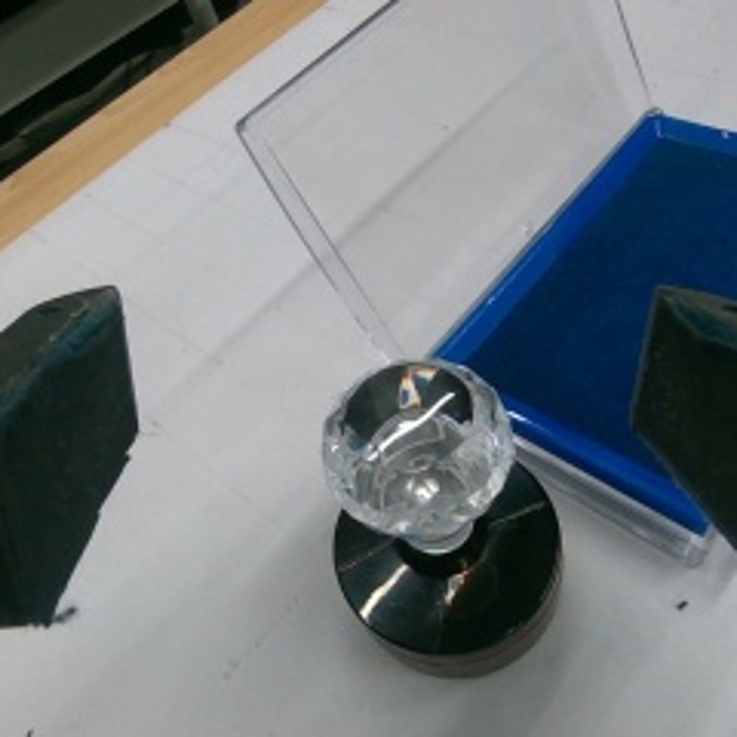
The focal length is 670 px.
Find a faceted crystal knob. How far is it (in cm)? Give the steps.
Position in the image: (419, 452)
Edges: (364, 524), (470, 373)
Size in the image = √((470 − 364)² + (524 − 373)²) = 184 px
True size ≈ 3.3 cm
Distance from the camera = focal length × true size / size in the image = 670 × 3.3 / 184 = 12.0 cm
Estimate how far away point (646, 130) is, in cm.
22.9
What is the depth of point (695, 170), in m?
0.21
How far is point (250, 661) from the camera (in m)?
0.17
